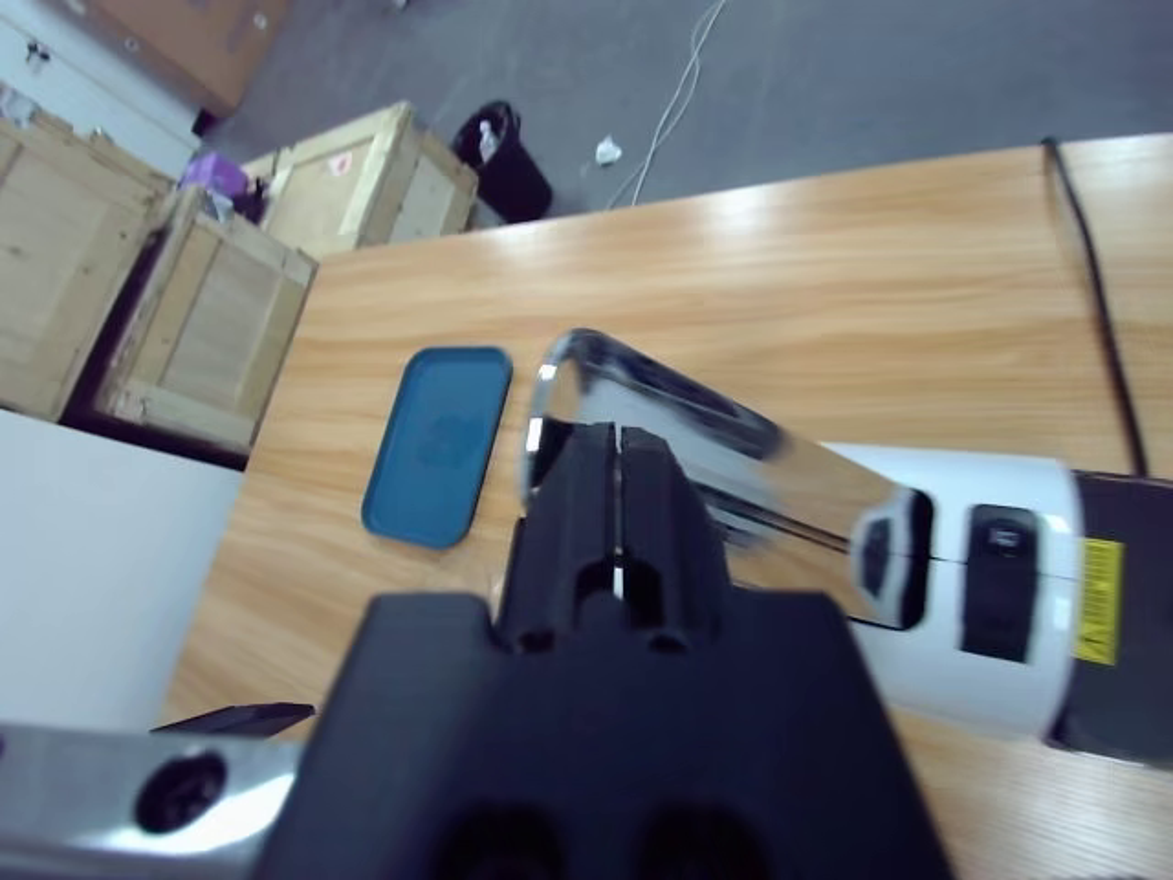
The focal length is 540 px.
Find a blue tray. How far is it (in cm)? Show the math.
Position in the image: (449, 402)
Endpoints: (408, 541), (463, 349)
Apparent span = √((463 − 408)² + (541 − 349)²) = 200 px
True span ≈ 23.1 cm
Depth = focal length × true span / apparent span = 540 × 23.1 / 200 = 62.4 cm
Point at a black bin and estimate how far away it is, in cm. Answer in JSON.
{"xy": [515, 187], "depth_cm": 163.9}
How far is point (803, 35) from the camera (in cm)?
147.6
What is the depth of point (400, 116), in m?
1.225
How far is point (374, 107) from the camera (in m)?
2.543
